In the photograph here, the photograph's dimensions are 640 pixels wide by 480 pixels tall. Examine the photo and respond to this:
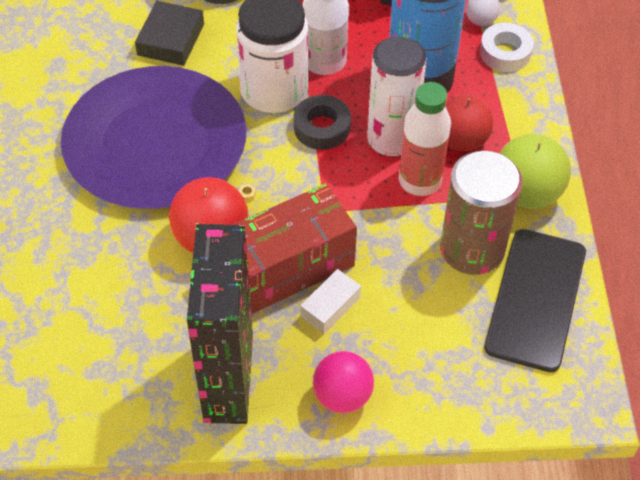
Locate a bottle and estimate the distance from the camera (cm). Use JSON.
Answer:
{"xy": [425, 141], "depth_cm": 115.3}

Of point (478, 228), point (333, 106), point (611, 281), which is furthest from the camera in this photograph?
point (611, 281)

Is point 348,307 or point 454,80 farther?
point 454,80

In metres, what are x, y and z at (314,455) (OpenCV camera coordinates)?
(-0.005, 0.194, 1.060)

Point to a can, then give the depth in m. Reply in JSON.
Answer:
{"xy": [480, 212], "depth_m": 1.081}

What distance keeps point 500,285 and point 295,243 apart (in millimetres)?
211

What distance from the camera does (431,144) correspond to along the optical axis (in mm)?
1157

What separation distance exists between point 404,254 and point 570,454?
0.26m

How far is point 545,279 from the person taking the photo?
1.16m

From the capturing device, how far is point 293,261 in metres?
1.11

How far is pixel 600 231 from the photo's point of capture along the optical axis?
2.18 m

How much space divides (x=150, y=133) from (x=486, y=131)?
35.9 cm

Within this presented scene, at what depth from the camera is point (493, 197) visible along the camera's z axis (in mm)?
1074

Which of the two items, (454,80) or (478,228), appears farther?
(454,80)

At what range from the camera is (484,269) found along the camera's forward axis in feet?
3.81

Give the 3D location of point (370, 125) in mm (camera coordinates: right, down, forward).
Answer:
(53, -120, 1234)

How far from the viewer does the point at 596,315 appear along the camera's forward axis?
1.15 metres

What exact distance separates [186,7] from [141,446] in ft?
1.76

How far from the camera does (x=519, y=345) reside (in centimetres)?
111.7
